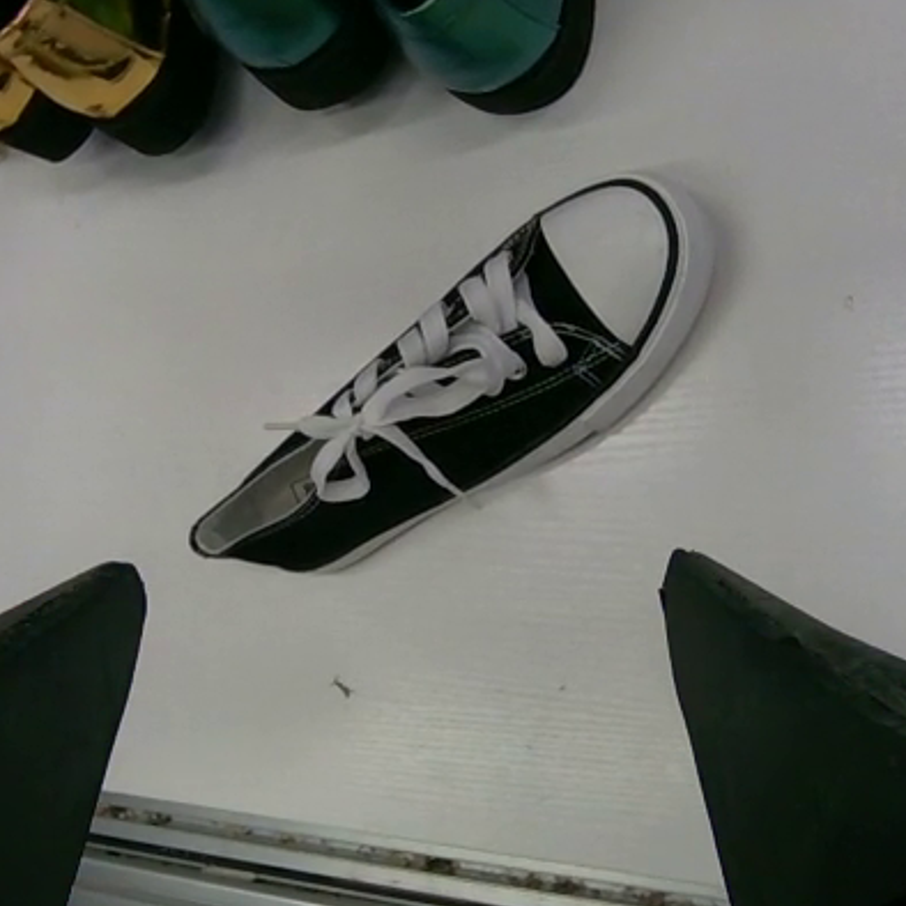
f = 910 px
What's the end-to-end length of the black sneaker at 562,327?
1) 0.243 metres 2) 0.510 metres 3) 1.070 metres 4) 0.116 metres
Answer: 1
